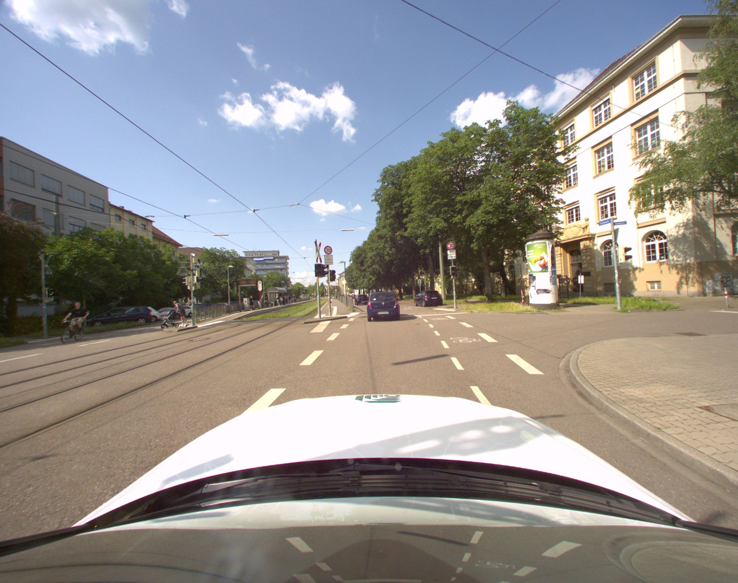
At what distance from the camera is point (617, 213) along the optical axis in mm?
22948

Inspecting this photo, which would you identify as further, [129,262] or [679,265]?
[129,262]

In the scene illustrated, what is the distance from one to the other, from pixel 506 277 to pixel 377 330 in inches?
1406

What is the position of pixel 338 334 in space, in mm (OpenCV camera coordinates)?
(-1309, 1622, 10211)

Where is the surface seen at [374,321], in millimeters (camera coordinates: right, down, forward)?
(23, 1612, 14327)

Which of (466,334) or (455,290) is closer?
(466,334)

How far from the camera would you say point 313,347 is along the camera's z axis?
26.1ft

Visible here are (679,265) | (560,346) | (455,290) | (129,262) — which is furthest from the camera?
(455,290)

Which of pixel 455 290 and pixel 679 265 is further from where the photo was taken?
pixel 455 290

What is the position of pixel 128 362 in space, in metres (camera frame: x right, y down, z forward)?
(-6.18, 1.81, 6.96)

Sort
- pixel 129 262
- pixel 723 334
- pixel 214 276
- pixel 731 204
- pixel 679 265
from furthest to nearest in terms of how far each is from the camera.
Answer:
pixel 214 276 → pixel 129 262 → pixel 679 265 → pixel 731 204 → pixel 723 334

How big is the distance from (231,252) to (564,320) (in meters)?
61.1

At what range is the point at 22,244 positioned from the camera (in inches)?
773

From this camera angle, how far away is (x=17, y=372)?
6.72 metres

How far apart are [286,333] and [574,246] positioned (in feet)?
95.9

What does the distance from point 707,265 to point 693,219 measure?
3.11 meters

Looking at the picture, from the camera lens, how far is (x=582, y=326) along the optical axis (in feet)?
31.9

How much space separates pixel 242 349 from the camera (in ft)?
25.9

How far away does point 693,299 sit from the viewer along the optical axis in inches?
675

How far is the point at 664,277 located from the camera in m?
19.9

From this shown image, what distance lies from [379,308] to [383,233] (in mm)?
17272

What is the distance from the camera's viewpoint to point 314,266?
61.0 ft

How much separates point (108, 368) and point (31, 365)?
324cm
